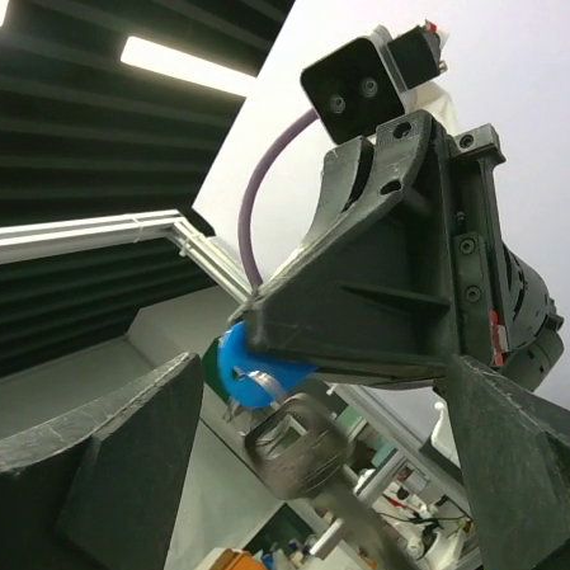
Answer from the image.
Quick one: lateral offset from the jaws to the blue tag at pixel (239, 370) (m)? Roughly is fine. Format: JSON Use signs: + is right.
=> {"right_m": -0.02}
